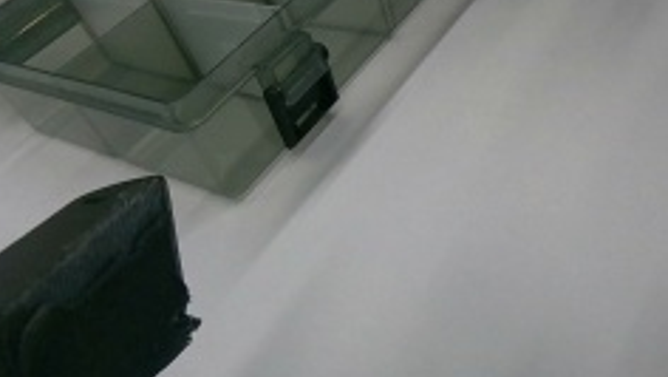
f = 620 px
Please compute the straight-line distance between the surface at (607, 106) and the surface at (567, 86). [m] Just the number. 0.017
how far is it the surface at (392, 60) to the surface at (598, 352)
[m] Just the number. 0.142
the depth at the surface at (392, 60)? [m] Just the number. 0.238
Let me know the depth of the surface at (567, 86). [m] Just the number. 0.198
